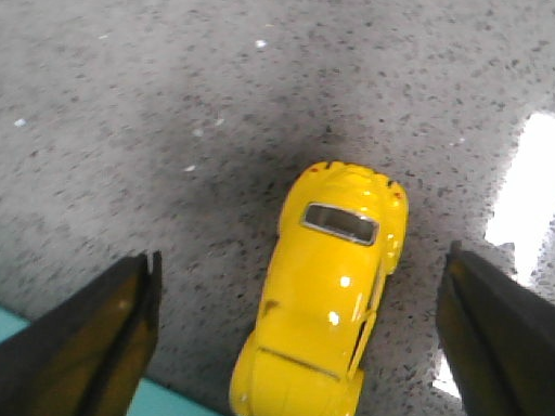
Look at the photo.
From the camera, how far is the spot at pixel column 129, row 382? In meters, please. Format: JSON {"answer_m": 0.101}
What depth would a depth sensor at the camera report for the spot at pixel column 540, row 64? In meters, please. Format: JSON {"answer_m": 0.197}
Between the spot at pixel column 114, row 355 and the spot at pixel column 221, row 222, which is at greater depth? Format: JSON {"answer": "spot at pixel column 221, row 222"}
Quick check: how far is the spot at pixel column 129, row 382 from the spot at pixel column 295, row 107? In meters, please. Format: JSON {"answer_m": 0.145}
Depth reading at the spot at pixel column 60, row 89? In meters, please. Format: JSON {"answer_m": 0.248}
